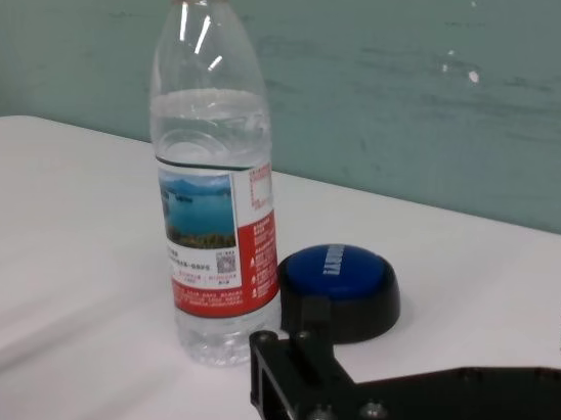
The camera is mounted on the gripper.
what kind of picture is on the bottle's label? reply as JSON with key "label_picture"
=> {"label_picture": "landscape with blue water and mountains"}
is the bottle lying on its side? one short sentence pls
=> No, the bottle is standing upright.
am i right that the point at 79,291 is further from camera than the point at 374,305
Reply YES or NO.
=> YES
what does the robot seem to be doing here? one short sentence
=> The gripper seems to be reaching toward the blue and black button, maybe to press it.
